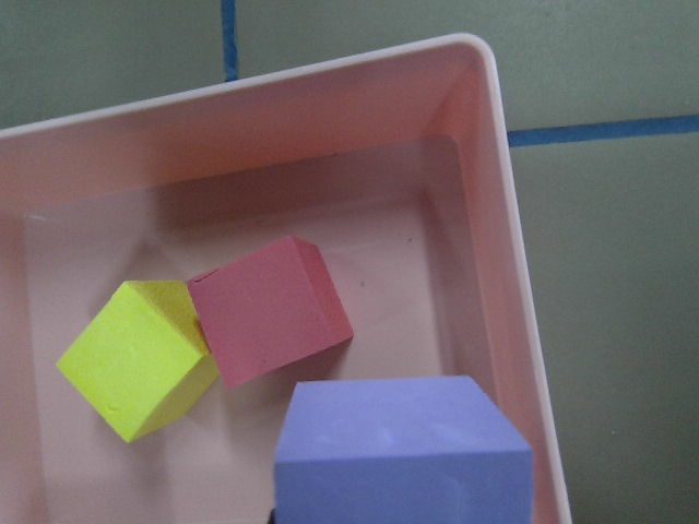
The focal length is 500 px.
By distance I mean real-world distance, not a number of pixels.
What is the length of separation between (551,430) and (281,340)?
0.427 ft

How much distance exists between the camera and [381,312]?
1.013 feet

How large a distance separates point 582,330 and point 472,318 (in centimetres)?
6.3

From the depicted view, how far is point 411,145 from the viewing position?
31.1 cm

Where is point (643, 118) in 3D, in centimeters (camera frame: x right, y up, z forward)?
(17.1, 8.3, 29.4)

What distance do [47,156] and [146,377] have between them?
131 millimetres

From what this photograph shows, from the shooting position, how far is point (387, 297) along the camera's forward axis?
1.013 feet

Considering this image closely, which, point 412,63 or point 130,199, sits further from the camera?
point 130,199

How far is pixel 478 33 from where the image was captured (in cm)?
31.3

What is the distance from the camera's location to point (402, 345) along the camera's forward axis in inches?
12.03

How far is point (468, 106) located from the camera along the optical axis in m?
0.250

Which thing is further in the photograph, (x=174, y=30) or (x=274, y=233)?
(x=174, y=30)

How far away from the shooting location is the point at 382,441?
104mm

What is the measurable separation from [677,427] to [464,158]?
194 millimetres

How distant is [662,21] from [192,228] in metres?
0.314

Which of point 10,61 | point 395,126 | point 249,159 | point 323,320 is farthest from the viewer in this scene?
point 10,61

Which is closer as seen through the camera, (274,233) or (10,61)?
(274,233)

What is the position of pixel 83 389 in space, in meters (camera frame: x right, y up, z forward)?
(-0.144, -0.070, 0.272)

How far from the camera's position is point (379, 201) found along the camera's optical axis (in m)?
0.313

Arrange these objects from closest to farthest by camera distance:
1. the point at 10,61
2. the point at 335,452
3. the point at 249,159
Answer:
the point at 335,452 < the point at 249,159 < the point at 10,61

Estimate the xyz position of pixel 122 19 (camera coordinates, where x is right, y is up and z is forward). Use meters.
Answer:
(-0.160, 0.169, 0.353)

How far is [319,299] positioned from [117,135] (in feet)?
0.437

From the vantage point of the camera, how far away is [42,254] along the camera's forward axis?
13.74 inches
